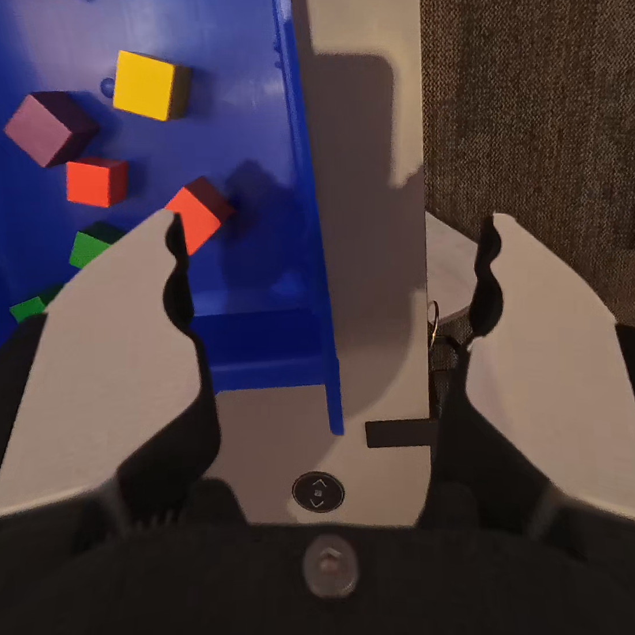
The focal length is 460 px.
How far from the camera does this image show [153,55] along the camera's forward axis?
0.212 metres

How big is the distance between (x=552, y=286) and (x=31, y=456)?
9.5 centimetres

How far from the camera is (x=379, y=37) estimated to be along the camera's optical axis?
0.200m

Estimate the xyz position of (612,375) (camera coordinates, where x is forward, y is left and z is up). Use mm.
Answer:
(77, -49, -9)

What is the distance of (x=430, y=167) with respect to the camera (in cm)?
92.7

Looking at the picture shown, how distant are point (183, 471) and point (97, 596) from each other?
0.024 meters

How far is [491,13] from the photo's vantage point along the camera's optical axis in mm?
779

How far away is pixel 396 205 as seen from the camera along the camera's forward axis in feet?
0.784

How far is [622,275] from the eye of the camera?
1.000 m

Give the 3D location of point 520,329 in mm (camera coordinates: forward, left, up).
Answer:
(85, -38, -1)

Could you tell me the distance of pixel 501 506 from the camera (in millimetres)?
72

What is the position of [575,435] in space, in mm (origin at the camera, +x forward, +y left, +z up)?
(69, -38, -16)

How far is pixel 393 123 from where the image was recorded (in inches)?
8.61

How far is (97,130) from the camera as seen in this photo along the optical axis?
0.754 ft
